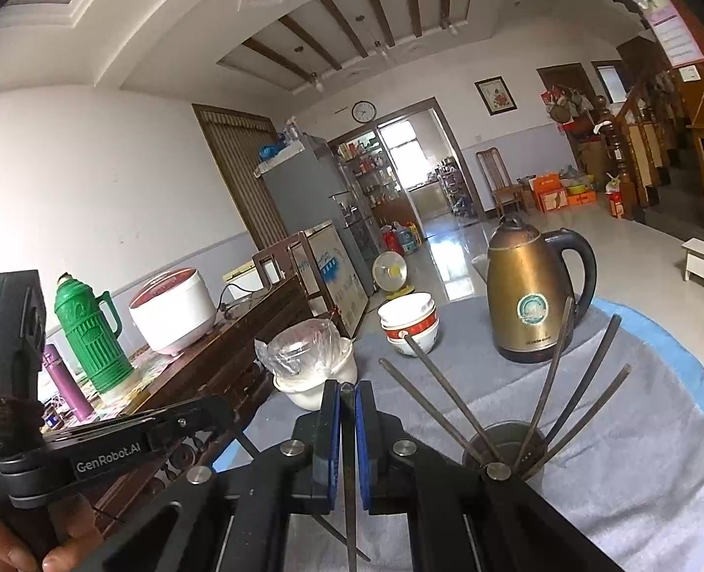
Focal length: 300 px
Relative to the camera, point (230, 428) is deeper than point (397, 488) by 0.107 meters.
From the camera's viewpoint, the closer of point (411, 171) and point (141, 250) is point (141, 250).
Measured from the camera, the farther of point (222, 272) and point (569, 436) is point (222, 272).
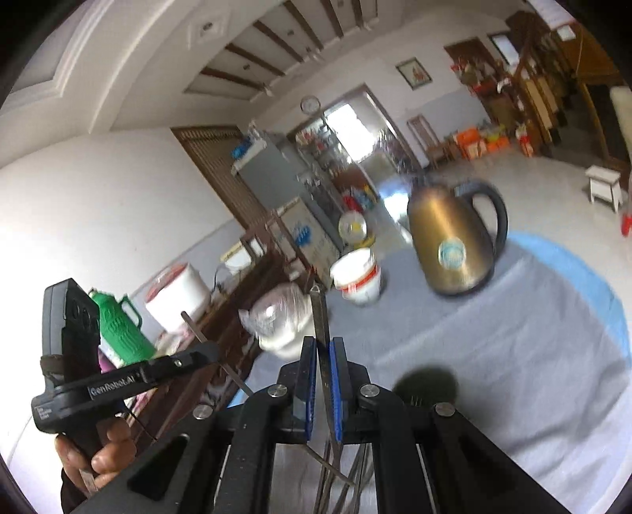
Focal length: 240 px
Relative to the camera, point (349, 144) is deeper than point (491, 141) by 1.450 meters.
From the camera's viewpoint, the closer of point (163, 303) and point (416, 154) is point (163, 303).
Measured from the camera, the farther of point (365, 123) and point (123, 232) is point (365, 123).
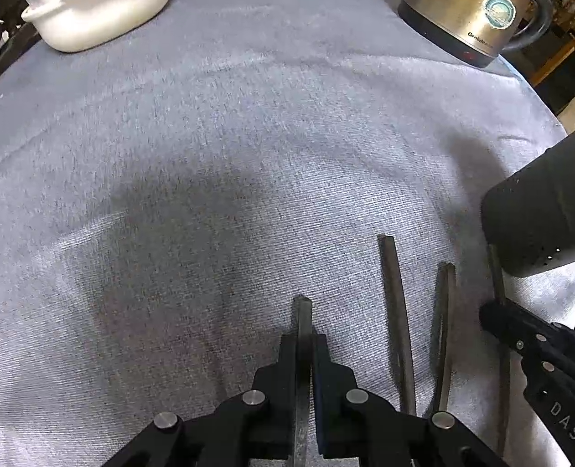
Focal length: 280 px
Relative to the camera, point (456, 241) is deeper than point (422, 445) by 0.090 meters.
From the camera's viewpoint, the closer of point (225, 201) and point (354, 103) is point (225, 201).
Measured from the camera, the farther of point (360, 443) and point (235, 80) is point (235, 80).
